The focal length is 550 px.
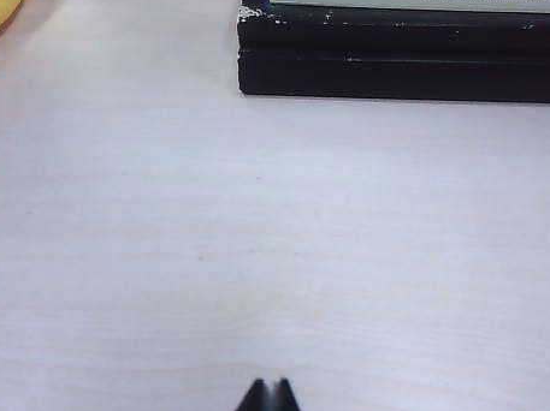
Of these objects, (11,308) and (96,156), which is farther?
(96,156)

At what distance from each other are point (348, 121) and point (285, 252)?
0.114 meters

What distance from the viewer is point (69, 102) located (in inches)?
14.32

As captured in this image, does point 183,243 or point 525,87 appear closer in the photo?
point 183,243

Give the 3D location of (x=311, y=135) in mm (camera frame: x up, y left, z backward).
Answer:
(43, -22, -329)

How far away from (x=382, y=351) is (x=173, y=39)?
0.302 m

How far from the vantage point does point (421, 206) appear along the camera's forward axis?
28.0cm

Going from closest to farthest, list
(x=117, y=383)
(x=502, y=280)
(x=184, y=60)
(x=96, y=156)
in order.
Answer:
(x=117, y=383), (x=502, y=280), (x=96, y=156), (x=184, y=60)

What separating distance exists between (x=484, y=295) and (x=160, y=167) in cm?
18.3

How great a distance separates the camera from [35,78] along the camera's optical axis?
1.269ft

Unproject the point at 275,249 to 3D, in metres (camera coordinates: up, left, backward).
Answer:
(-0.021, 0.000, -0.264)

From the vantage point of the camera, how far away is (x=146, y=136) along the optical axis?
0.334m

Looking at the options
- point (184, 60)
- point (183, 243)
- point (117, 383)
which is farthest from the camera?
point (184, 60)

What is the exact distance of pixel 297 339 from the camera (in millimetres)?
228

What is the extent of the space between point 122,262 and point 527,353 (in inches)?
7.13

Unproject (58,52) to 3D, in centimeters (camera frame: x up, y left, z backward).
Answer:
(11.3, 15.9, -41.4)

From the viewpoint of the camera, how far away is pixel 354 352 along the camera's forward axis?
22.2 cm

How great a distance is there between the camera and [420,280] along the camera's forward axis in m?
0.246

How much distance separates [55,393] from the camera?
0.218m

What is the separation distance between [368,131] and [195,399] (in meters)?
0.187

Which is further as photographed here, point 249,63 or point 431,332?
point 249,63

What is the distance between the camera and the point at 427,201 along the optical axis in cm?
28.3

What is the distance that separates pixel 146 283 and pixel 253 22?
178mm
